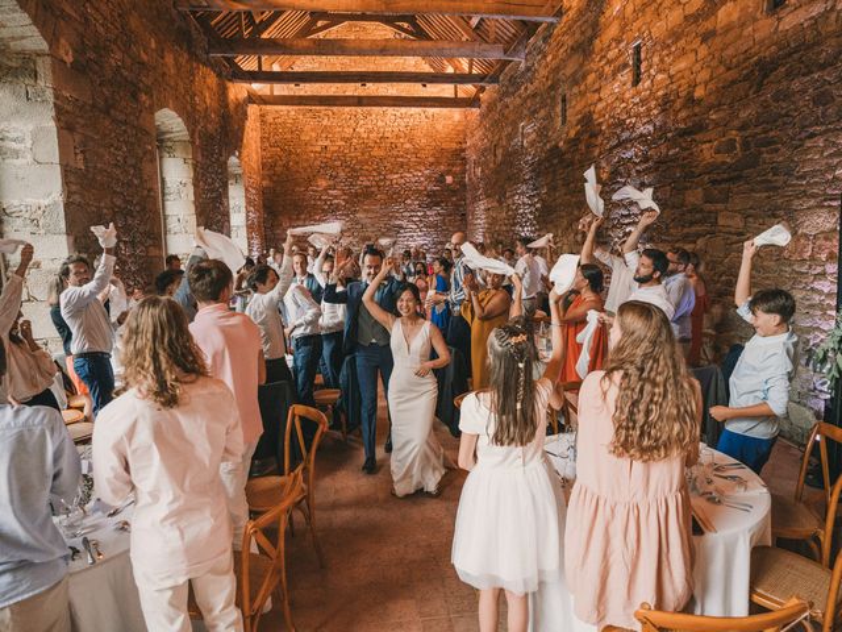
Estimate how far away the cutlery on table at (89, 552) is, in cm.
174.7
